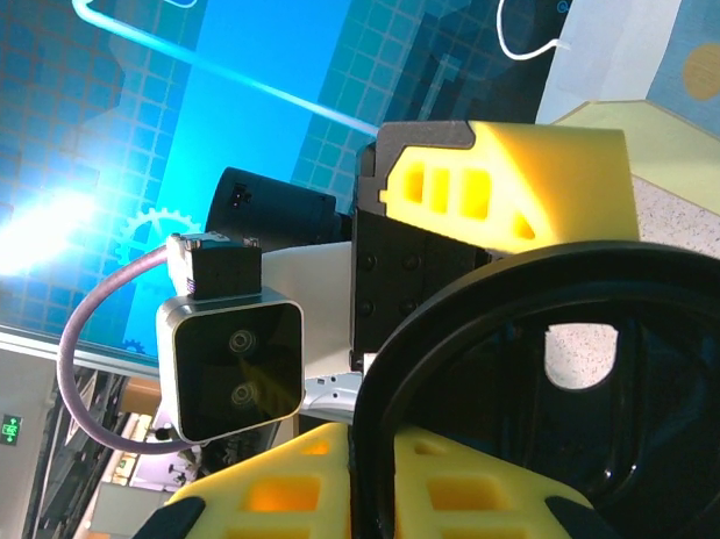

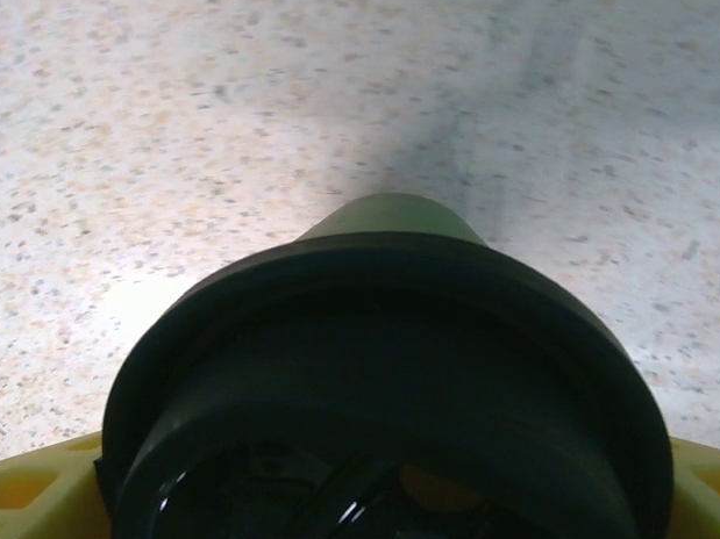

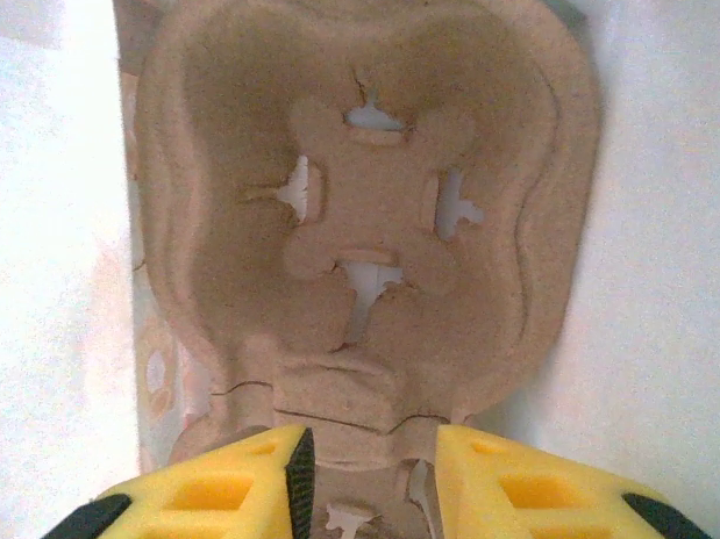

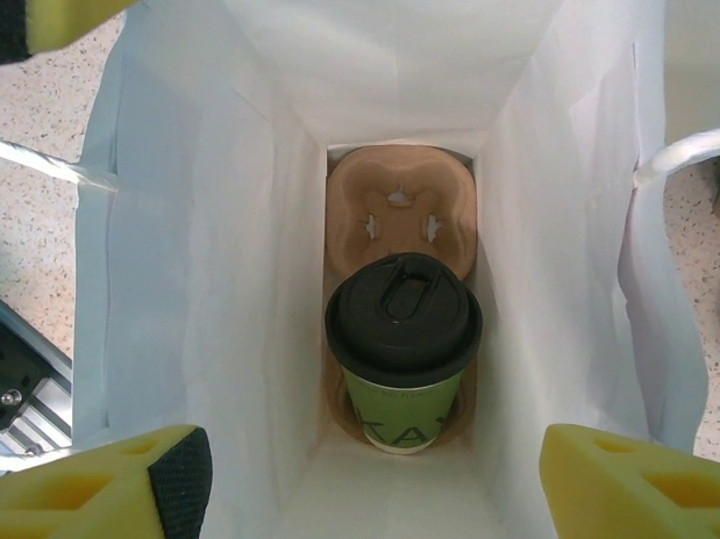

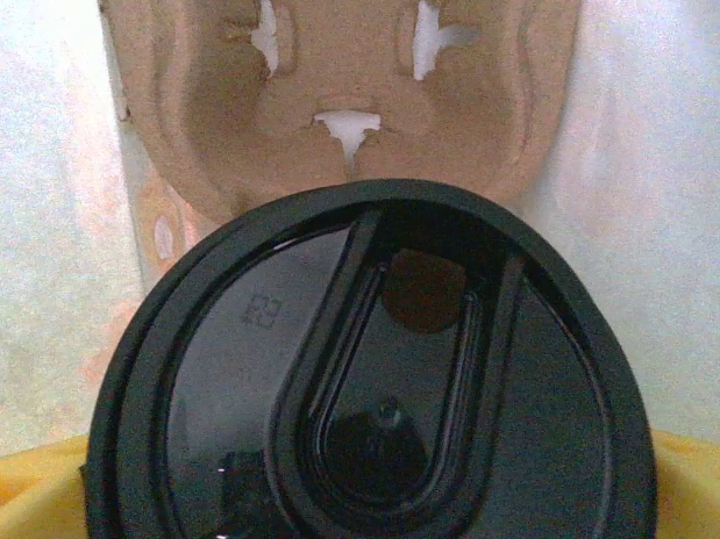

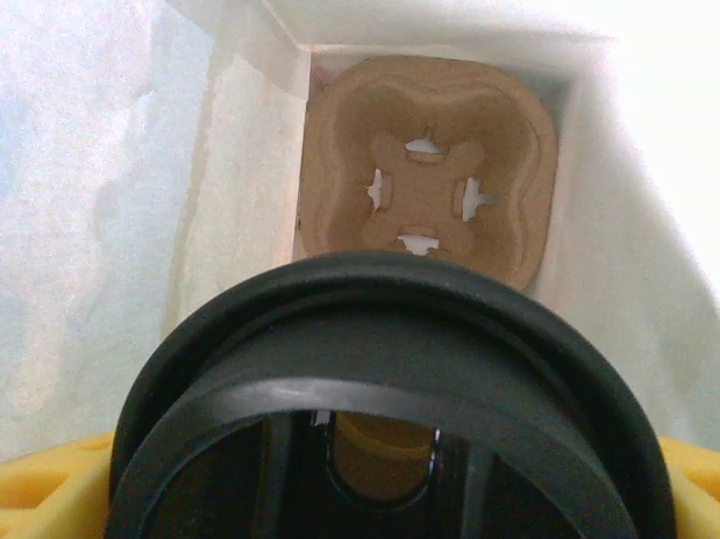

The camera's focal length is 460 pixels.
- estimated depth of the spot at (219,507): 0.07 m.
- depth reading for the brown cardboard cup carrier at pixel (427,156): 0.22 m.
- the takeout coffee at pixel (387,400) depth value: 0.05 m.
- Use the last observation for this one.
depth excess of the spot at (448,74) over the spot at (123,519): 0.12 m.
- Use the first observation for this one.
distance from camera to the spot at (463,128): 0.10 m.
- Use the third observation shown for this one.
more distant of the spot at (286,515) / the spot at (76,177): The spot at (76,177).
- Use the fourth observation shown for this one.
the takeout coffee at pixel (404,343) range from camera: 0.23 m.
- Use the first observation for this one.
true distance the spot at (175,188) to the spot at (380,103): 0.36 m.
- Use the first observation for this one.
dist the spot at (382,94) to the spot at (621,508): 0.72 m.
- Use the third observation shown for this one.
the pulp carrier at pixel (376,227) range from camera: 0.15 m.
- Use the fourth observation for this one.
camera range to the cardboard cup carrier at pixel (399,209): 0.35 m.
